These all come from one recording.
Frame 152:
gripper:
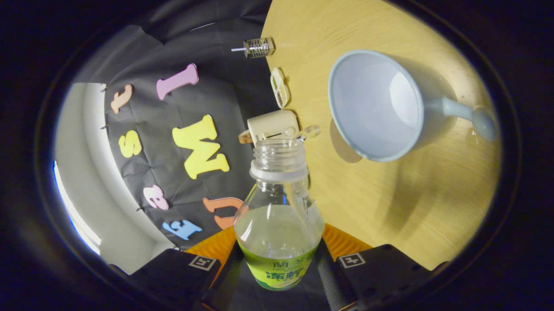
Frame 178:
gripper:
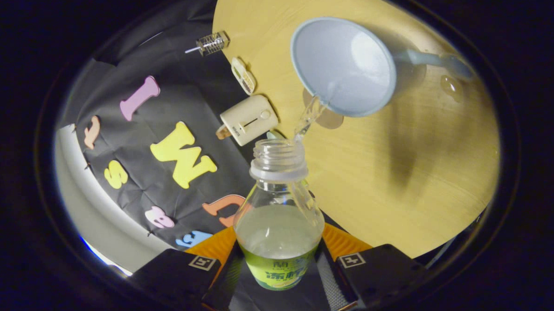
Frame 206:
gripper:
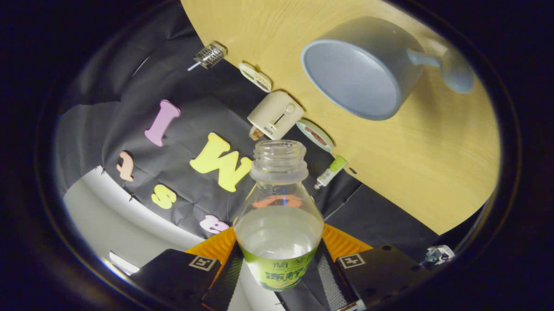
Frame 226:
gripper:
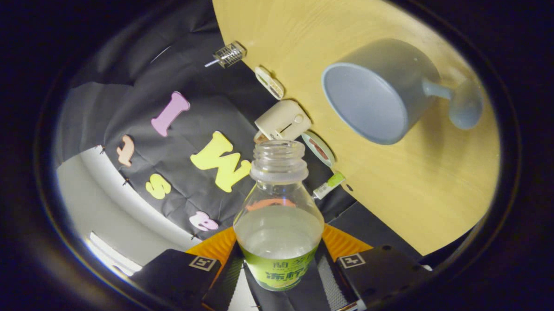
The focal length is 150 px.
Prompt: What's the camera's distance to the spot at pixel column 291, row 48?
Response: approximately 0.246 m

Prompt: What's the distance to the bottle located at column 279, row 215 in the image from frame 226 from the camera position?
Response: approximately 0.084 m

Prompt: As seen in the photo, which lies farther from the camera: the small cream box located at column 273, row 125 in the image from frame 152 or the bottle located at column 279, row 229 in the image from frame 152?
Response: the small cream box

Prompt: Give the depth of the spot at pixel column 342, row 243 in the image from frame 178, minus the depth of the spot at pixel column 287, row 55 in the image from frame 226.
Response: -0.208 m

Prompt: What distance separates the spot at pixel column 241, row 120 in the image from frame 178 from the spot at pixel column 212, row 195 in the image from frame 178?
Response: approximately 0.645 m

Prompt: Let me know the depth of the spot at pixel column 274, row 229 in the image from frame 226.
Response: approximately 0.081 m

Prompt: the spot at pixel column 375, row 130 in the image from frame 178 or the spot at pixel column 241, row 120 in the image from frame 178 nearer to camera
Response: the spot at pixel column 375, row 130 in the image from frame 178

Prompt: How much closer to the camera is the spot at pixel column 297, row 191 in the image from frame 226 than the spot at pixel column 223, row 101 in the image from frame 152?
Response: 0.623 m

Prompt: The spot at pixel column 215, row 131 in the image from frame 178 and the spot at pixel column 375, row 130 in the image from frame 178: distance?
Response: approximately 0.721 m

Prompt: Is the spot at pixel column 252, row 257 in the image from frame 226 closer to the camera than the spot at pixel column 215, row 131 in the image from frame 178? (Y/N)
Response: Y

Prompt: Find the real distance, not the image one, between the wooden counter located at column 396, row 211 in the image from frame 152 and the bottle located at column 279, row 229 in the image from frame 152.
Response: approximately 0.184 m

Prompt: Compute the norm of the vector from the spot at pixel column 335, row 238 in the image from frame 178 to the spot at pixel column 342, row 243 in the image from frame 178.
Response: approximately 0.010 m

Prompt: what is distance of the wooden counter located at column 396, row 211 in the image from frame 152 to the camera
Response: approximately 0.146 m

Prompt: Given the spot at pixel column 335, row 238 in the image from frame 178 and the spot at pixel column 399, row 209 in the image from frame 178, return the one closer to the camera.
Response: the spot at pixel column 335, row 238 in the image from frame 178

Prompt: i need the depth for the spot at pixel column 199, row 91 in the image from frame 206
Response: approximately 0.672 m

